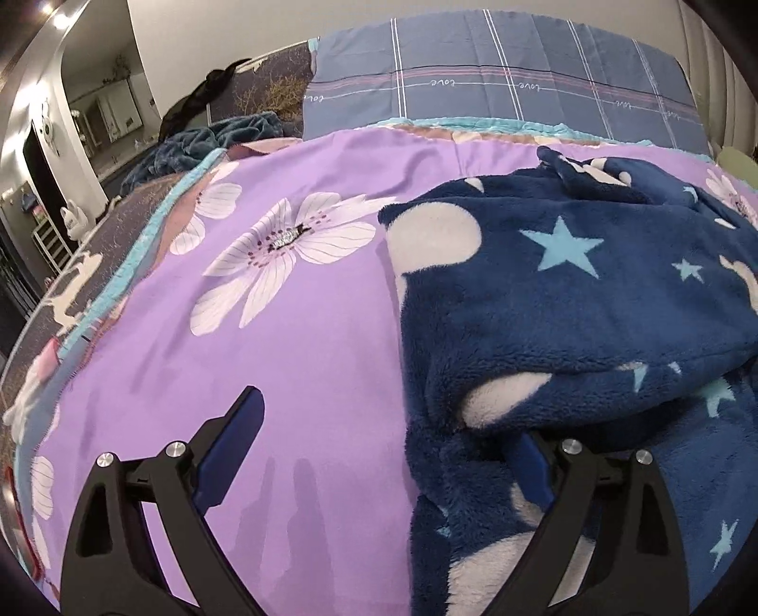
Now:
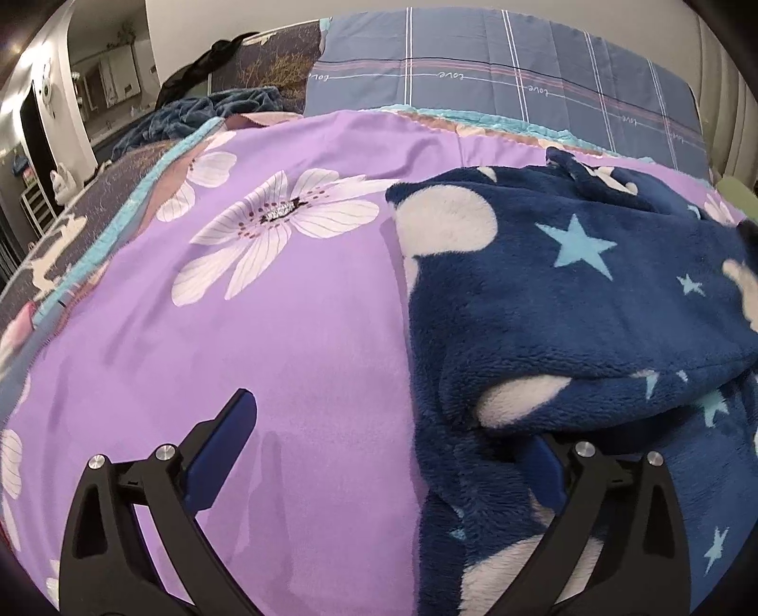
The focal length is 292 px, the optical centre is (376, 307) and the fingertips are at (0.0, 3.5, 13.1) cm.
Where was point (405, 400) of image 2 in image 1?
[399, 411]
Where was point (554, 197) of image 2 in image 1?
[540, 201]
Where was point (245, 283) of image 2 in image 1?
[256, 311]
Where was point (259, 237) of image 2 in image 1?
[267, 265]
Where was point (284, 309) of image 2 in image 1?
[292, 334]
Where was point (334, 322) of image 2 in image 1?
[336, 343]
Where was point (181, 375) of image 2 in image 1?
[202, 400]
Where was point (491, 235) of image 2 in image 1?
[475, 246]
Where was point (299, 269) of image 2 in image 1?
[304, 295]
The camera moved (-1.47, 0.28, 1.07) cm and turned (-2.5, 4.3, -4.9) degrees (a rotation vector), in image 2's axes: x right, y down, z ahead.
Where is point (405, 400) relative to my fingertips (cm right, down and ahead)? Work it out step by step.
In image 1: (399, 411)
Lens distortion: small
Corrected for the turn = (399, 411) rotated by (2.5, -4.3, 4.9) degrees = (369, 397)
Shift in x = 369 - 405 = -36 px
Pixels from centre = 369 - 376 = -7 px
Depth = (focal length * move right - pixels from centre * move ahead) / shift = (292 * (-1.47) - (-7) * 1.07) / (-36) = (-429.24 - (-7.49)) / (-36) = -421.75 / (-36) = 11.7 cm
Right of the camera = (x - centre x) * depth / focal length = (405 - 376) * 11.7 / 292 = 1.2 cm
Down from the camera = (y - centre y) * depth / focal length = (400 - 307) * 11.7 / 292 = 3.7 cm
Offset = (right, down, depth) - fingertips = (1.2, 3.7, 11.7) - (0.0, 3.5, 13.1) = (1.2, 0.2, -1.4) cm
Between the fingers? yes
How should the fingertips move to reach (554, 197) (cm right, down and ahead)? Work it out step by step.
In image 1: (540, 201)
Lens distortion: too large to triangulate
Depth ~ 15.9 cm
Right of the camera ~ 11.9 cm
Down from the camera ~ -7.4 cm
Offset = (right, down, depth) - fingertips = (11.9, -7.4, 15.9) - (0.0, 3.5, 13.1) = (11.9, -10.9, 2.8) cm
Between the fingers? no
